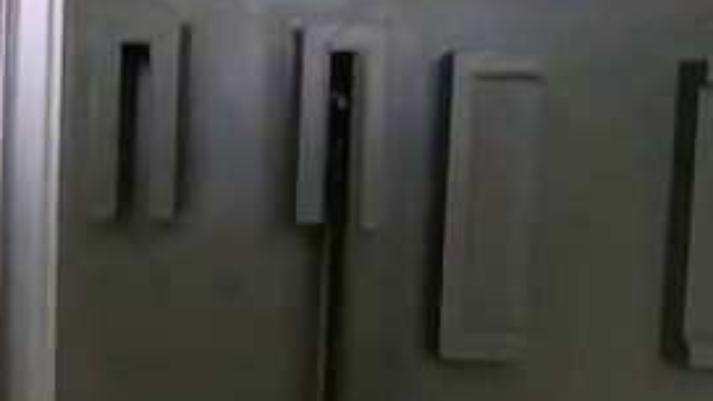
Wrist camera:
What's your best estimate of how long the narrow slotted block near (496, 90) is? Reply in plain English.
Answer:
I'd say 5.7 centimetres.
Does the narrow slotted block near (496, 90) fit in 3 centimetres of space side to side?
Answer:
Yes.
So how far away from us is the narrow slotted block near (496, 90) in this picture? Reply in plain English.
Answer:
Roughly 19.2 centimetres.
